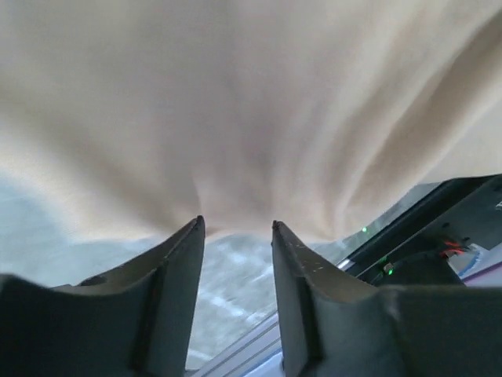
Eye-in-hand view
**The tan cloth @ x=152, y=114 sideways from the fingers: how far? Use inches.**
Left: 1.4 in.

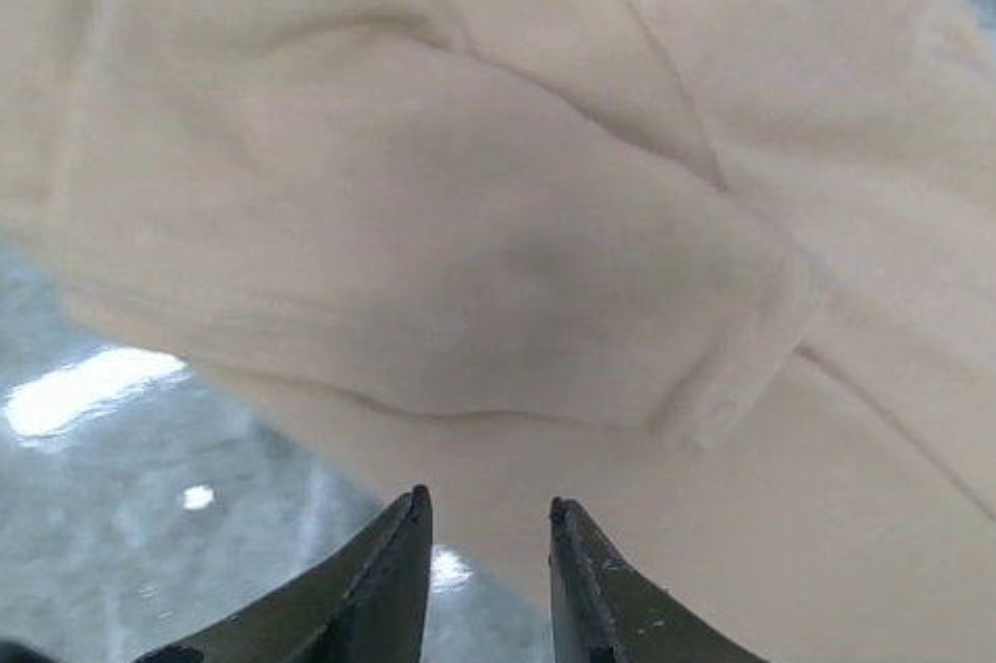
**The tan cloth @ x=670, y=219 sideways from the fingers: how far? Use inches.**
Right: 1.9 in.

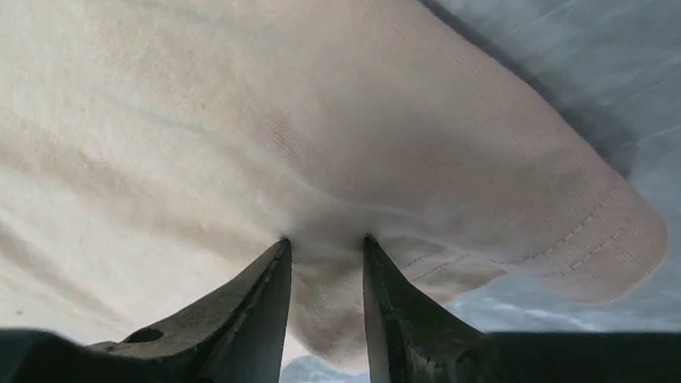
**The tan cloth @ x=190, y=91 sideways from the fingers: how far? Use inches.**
Left: 1.3 in.

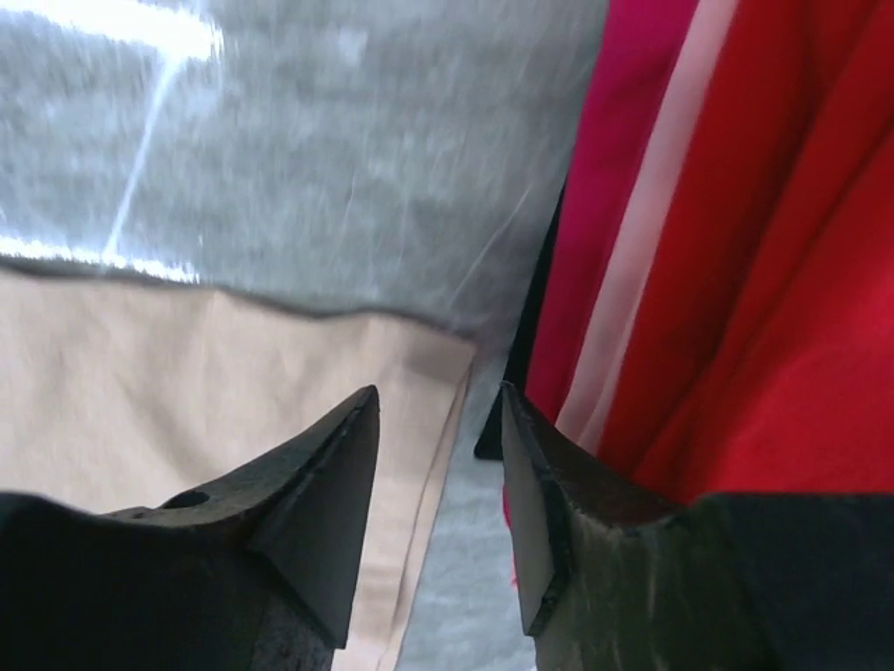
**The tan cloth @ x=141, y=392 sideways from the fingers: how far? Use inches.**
Left: 3.7 in.

